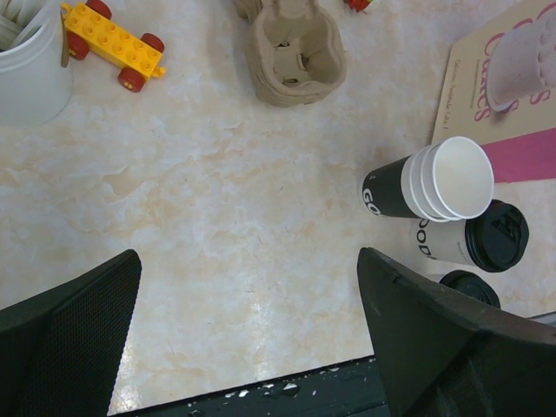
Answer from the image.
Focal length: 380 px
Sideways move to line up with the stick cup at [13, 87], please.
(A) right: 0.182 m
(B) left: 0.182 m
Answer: (B)
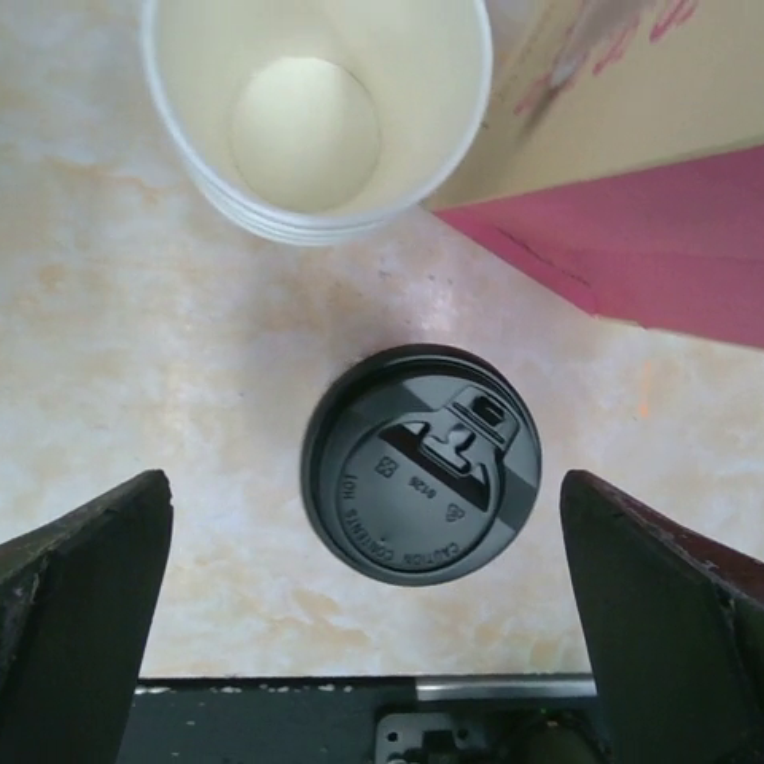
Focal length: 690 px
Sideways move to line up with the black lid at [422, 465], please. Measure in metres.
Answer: Right: 0.018 m.
